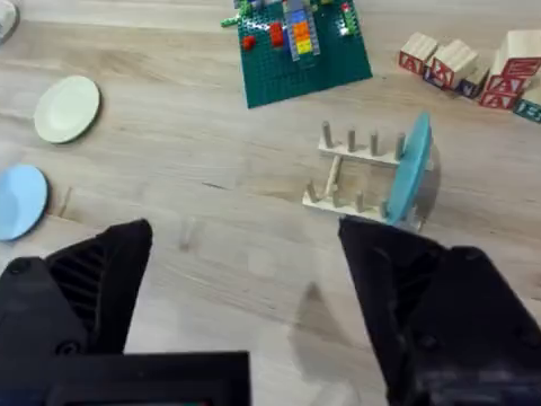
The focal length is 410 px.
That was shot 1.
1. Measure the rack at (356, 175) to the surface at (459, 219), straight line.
0.116 m
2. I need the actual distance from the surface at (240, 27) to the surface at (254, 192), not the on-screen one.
0.252 m
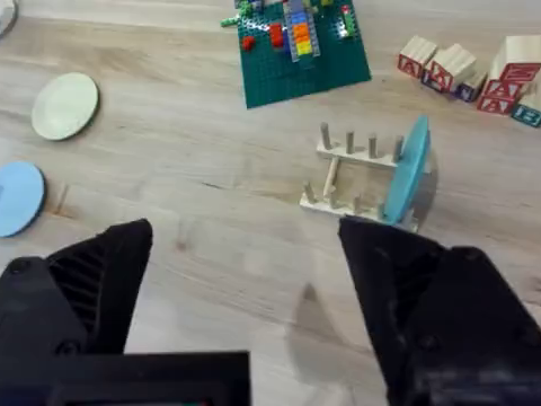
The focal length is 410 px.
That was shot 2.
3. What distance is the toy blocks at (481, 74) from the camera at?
0.460 m
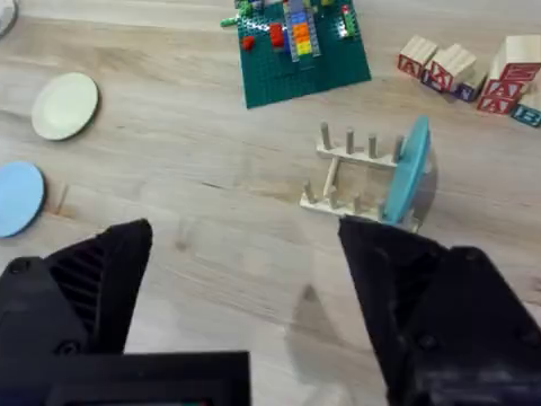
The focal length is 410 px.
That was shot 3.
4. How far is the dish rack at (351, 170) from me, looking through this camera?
0.484 m
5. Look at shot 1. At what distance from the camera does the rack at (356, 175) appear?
0.480 m
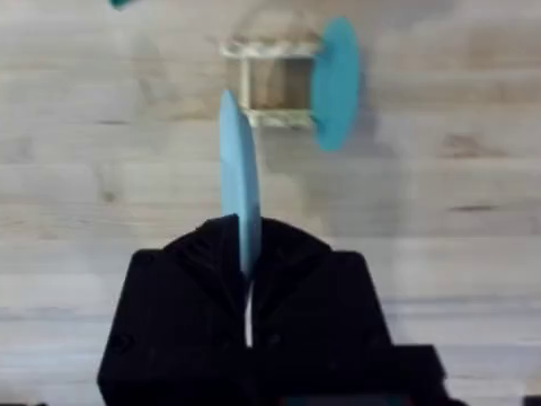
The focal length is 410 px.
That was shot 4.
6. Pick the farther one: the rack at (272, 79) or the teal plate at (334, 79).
the rack
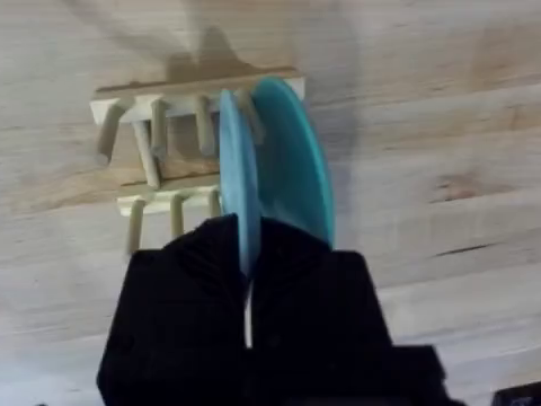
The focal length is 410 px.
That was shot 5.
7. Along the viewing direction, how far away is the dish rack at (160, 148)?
0.223 m
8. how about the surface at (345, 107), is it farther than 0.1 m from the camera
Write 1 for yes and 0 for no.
1
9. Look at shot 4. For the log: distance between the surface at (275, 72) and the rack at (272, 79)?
0.007 m
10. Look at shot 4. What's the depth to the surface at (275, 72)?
0.419 m
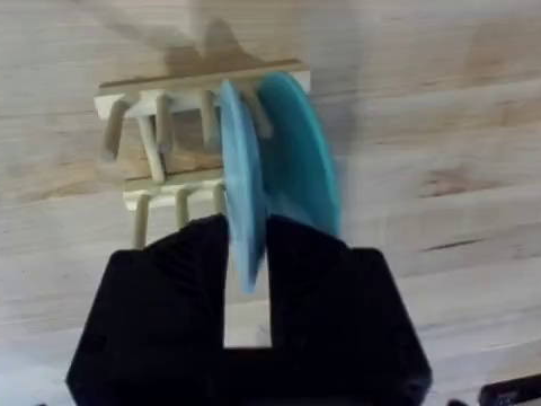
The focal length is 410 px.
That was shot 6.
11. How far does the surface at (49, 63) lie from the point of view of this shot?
0.223 m
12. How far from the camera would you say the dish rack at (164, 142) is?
0.221 m
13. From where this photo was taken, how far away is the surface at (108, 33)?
0.220 m
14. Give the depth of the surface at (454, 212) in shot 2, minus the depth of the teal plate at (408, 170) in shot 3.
0.072 m
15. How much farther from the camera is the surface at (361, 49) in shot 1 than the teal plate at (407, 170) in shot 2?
0.144 m
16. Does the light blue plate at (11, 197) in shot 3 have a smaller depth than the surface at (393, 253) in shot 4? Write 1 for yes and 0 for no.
0
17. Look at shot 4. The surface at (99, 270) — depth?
0.483 m
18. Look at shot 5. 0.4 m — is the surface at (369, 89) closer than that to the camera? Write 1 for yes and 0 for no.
1
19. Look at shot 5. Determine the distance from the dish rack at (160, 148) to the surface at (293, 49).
0.100 m
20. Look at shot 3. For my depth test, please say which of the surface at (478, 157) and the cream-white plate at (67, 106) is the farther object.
the cream-white plate at (67, 106)
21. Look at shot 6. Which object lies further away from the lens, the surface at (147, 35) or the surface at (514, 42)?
the surface at (514, 42)
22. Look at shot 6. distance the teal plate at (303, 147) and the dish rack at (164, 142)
0.078 m
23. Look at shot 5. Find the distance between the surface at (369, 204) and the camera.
0.327 m
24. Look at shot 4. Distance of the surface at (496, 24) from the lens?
0.413 m
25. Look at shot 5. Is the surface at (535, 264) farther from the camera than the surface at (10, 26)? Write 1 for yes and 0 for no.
1
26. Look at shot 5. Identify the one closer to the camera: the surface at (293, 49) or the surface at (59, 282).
the surface at (293, 49)
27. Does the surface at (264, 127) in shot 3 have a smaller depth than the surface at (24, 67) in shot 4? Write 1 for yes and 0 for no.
0
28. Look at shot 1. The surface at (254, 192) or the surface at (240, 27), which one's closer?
the surface at (254, 192)
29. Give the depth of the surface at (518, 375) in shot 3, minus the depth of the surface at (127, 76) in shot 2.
-0.500 m
